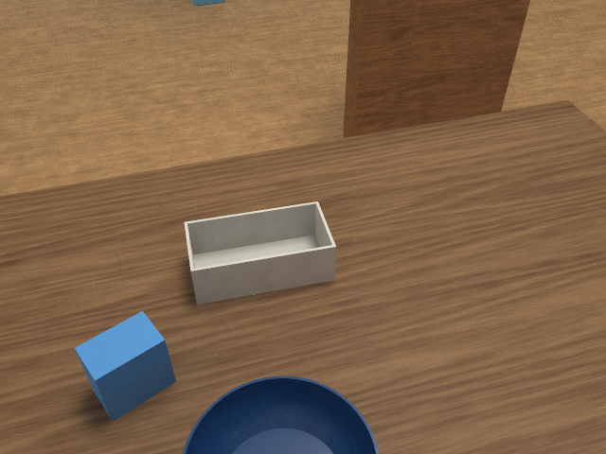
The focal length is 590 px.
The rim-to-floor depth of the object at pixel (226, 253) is 37 mm.
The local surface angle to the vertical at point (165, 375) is 0 deg.
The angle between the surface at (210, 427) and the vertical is 20 deg.
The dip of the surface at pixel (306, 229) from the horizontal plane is 90 deg.
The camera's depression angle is 43 deg.
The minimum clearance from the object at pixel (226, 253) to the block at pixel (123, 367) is 53 mm.
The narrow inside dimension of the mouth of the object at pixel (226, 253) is 53 mm.
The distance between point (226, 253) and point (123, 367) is 161 mm.
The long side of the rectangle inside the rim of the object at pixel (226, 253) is 110 mm.
